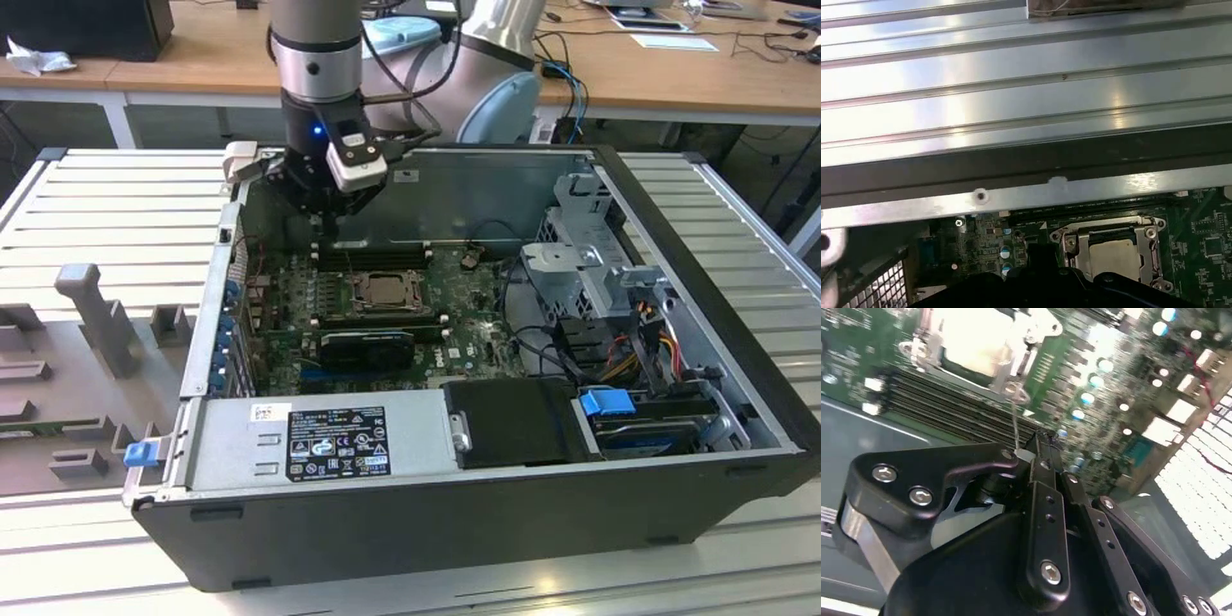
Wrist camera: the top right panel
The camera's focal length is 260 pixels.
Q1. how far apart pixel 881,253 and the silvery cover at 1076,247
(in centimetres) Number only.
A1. 15.0

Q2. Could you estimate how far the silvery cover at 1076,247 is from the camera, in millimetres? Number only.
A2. 218

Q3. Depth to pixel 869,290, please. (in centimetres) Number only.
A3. 14.5

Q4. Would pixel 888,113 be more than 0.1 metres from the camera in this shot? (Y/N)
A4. Y

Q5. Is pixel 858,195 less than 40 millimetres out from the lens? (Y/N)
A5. N

